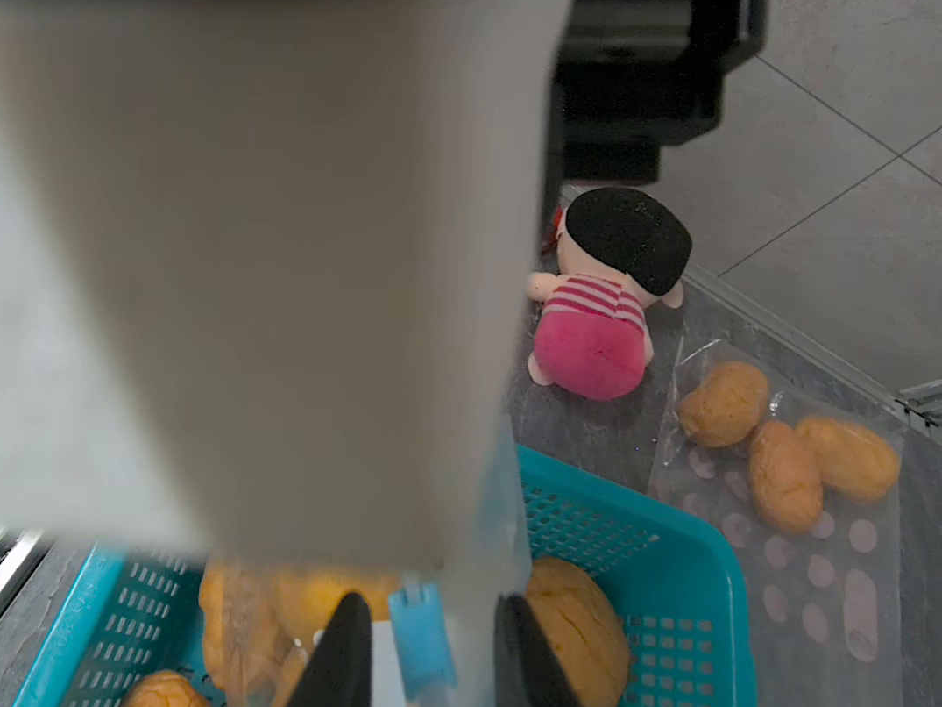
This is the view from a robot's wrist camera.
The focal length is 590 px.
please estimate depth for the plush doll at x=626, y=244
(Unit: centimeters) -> Roughly 50.1 cm.
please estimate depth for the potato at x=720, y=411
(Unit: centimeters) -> Roughly 49.5 cm.
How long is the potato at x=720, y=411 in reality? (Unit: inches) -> It's about 3.3 in long.
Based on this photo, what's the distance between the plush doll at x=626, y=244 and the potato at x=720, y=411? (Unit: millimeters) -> The distance is about 153 mm.
